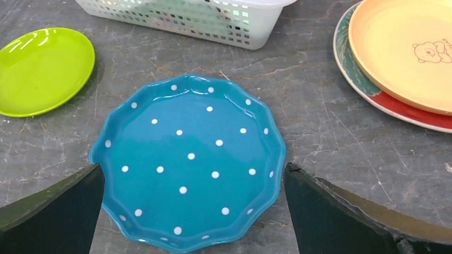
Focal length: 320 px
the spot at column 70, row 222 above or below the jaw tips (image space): below
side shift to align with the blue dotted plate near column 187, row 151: left: 0.3 in
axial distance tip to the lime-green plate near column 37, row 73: 9.8 in
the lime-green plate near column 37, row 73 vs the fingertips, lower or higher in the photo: higher
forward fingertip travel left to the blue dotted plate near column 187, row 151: 4.7 in
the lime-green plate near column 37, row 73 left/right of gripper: left
